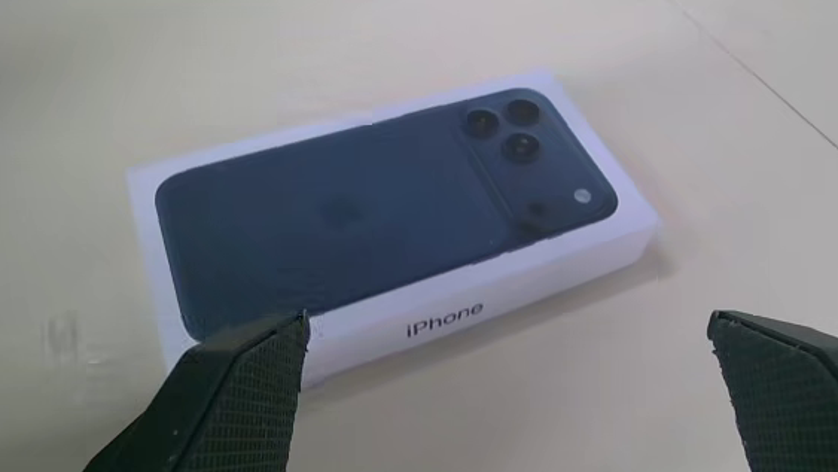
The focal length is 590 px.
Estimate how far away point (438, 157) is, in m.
0.225
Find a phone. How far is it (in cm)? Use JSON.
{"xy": [316, 225], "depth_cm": 20.3}
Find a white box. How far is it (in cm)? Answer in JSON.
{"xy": [389, 322], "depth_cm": 18.8}
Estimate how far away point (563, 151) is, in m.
0.232
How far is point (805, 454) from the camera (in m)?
0.075
